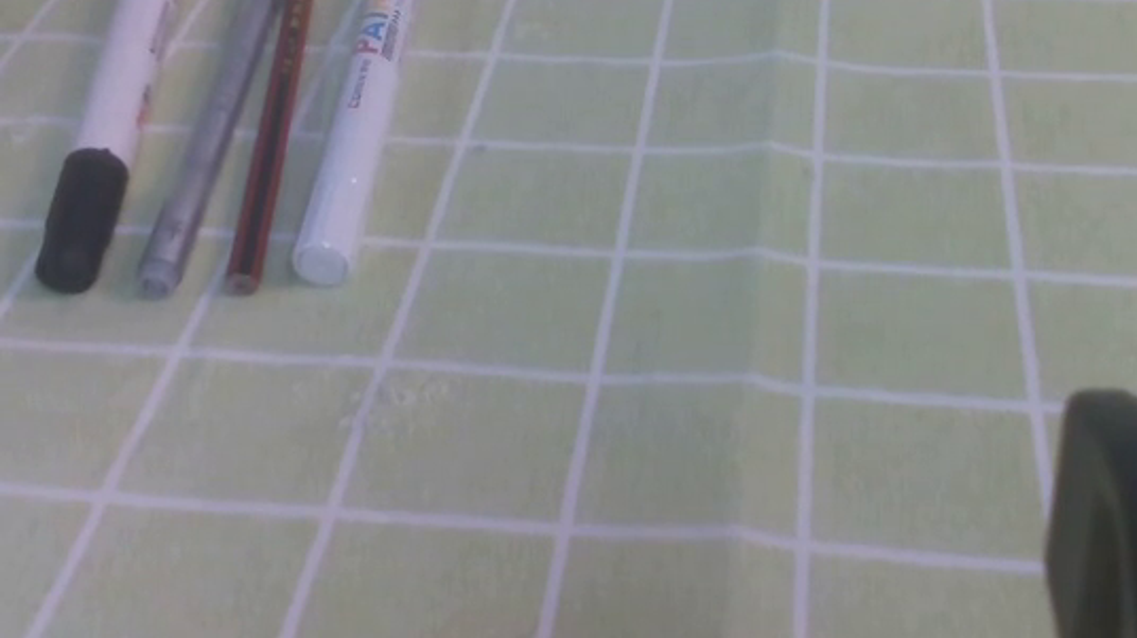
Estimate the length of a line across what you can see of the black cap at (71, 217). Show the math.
True size ≈ 1.6 cm
Endpoints: (48, 211), (113, 230)
Size in pixels = √((113 - 48)² + (230 - 211)²) = 68 px
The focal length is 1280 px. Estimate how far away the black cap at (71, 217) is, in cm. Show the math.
Distance from the camera = focal length × true size / size in pixels = 1280 × 1.6 / 68 = 30.1 cm
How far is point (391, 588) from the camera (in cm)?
24.8
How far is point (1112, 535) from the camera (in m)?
0.093
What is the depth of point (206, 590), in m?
0.249
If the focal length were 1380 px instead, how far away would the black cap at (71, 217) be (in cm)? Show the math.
Distance from the camera = focal length × true size / size in pixels = 1380 × 1.6 / 68 = 32.5 cm
